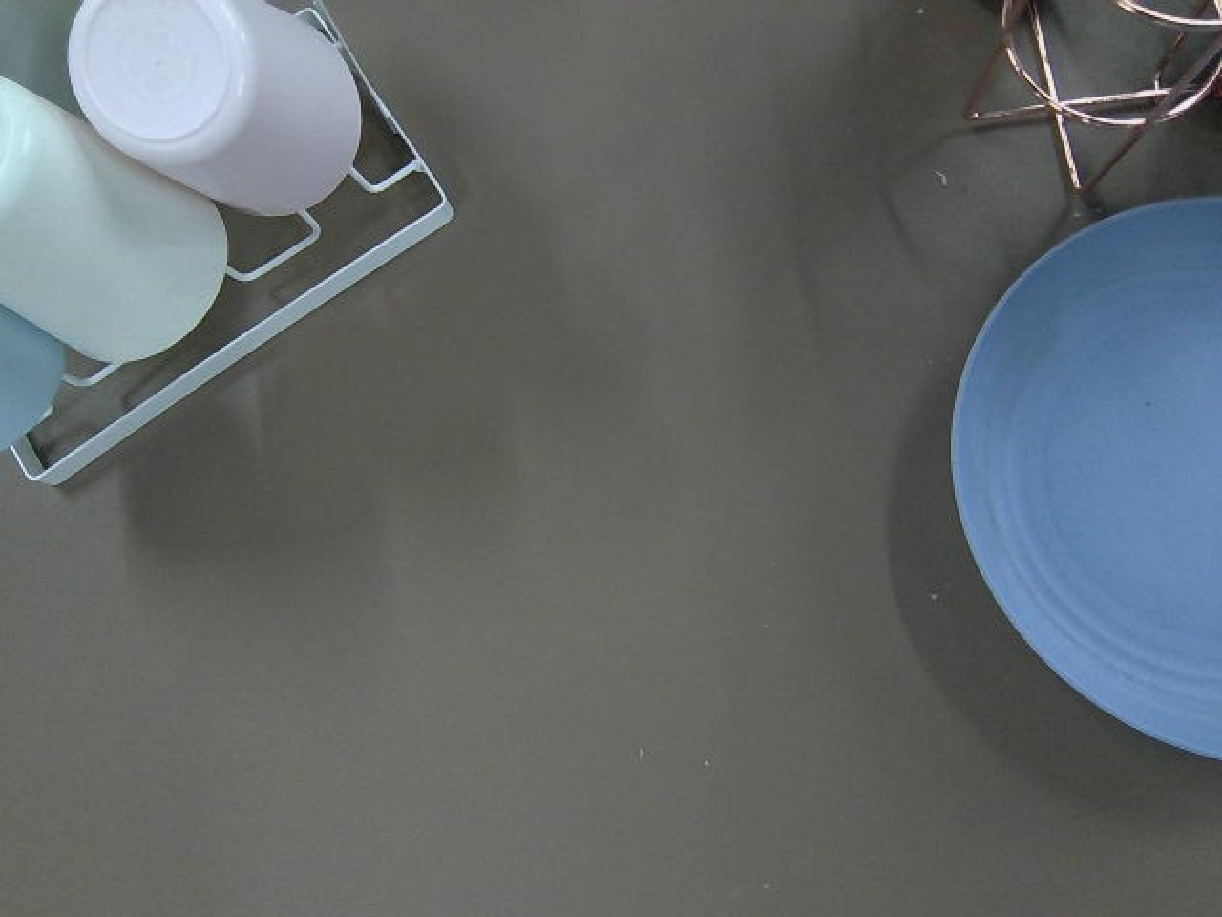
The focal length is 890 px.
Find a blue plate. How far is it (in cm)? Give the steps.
Position in the image: (1089, 409)
Opposite edges: (1087, 230), (1087, 696)
Apparent size = 696 - 230 = 466 px
Real size ≈ 18.9 cm
Depth = focal length · real size / apparent size = 890 · 18.9 / 466 = 36.1 cm
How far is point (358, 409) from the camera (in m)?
0.407
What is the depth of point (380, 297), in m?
0.416
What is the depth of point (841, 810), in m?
0.357
